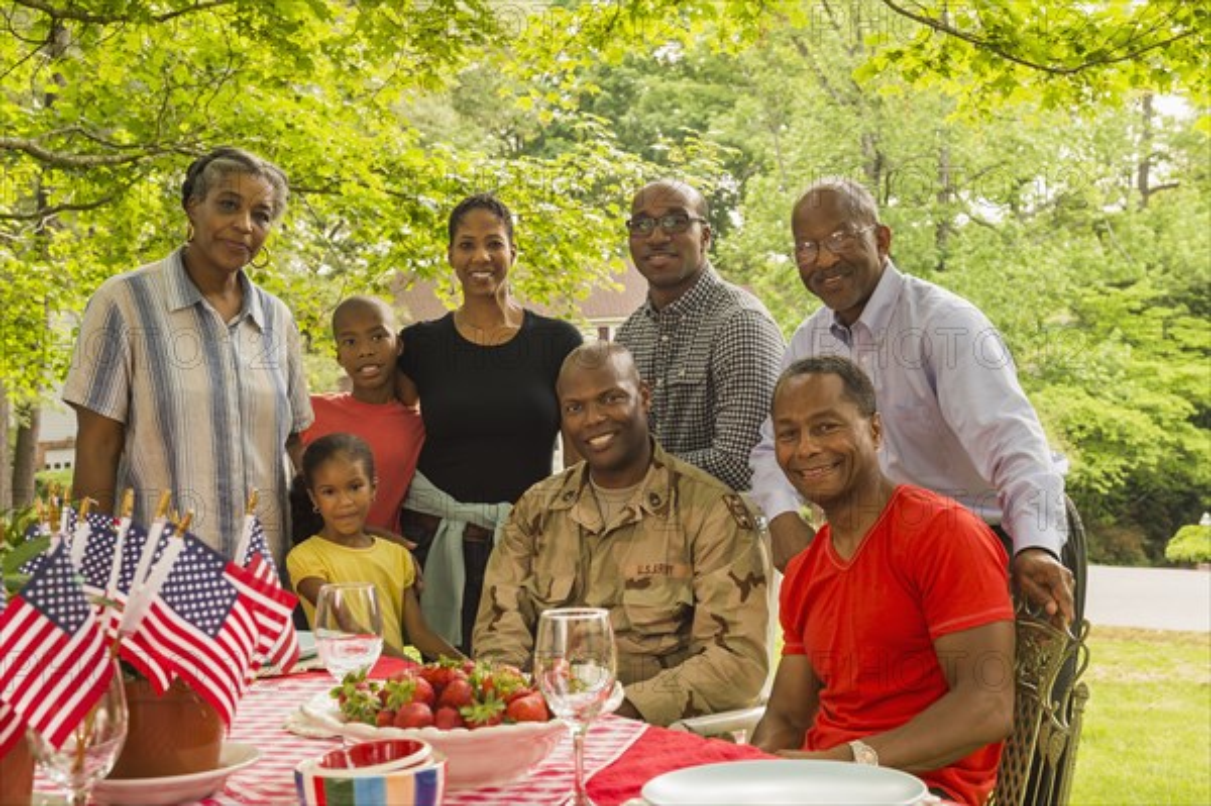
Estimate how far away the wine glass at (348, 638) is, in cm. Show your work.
Endpoints: (339, 583), (339, 682)
Actual size ≈ 17.0 cm
Size in pixels = 682 - 583 = 99 px
Focal length ≈ 1370 px
Depth = focal length * actual size / size in pixels = 1370 * 17.0 / 99 = 235.3 cm
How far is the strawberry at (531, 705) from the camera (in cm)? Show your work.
Endpoints: (505, 713), (550, 713)
Actual size ≈ 6.7 cm
Size in pixels = 550 - 505 = 45 px
Depth = focal length * actual size / size in pixels = 1370 * 6.7 / 45 = 204.0 cm
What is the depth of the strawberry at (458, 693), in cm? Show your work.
Endpoints: (439, 697), (473, 697)
Actual size ≈ 5.2 cm
Size in pixels = 473 - 439 = 34 px
Depth = focal length * actual size / size in pixels = 1370 * 5.2 / 34 = 209.5 cm
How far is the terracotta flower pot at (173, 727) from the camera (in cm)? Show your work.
Endpoints: (125, 677), (218, 766)
Actual size ≈ 18.0 cm
Size in pixels = sqrt((218 - 125)^2 + (766 - 677)^2) = 129 px
Depth = focal length * actual size / size in pixels = 1370 * 18.0 / 129 = 191.2 cm
